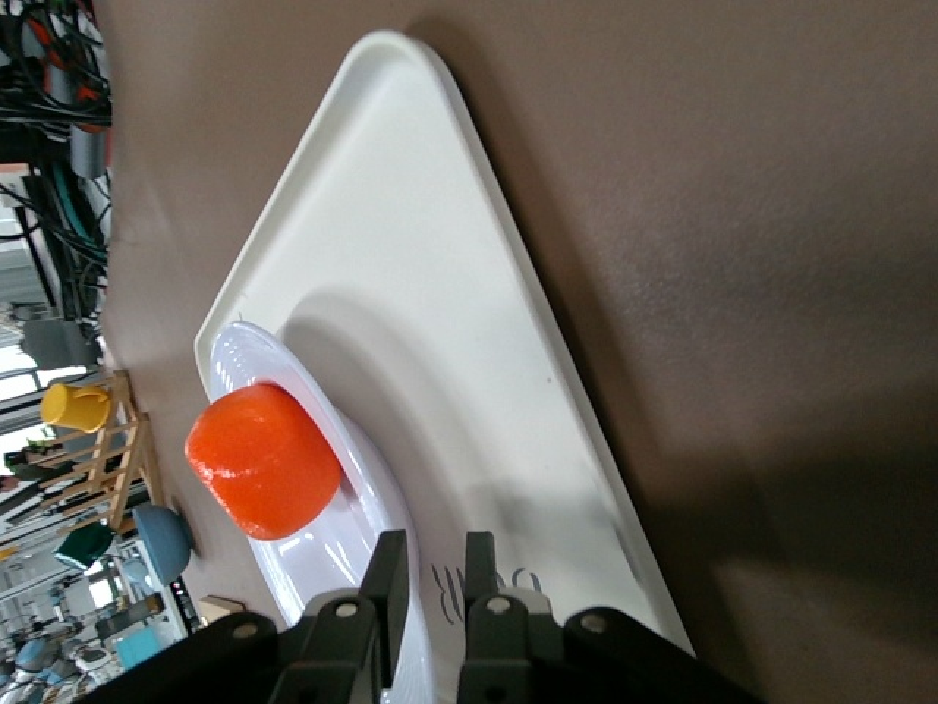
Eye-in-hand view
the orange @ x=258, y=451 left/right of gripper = left
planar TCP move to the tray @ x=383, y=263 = left: 2 cm / up: 9 cm
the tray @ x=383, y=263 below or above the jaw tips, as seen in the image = above
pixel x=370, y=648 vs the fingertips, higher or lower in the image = lower
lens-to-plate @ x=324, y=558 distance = 34 cm
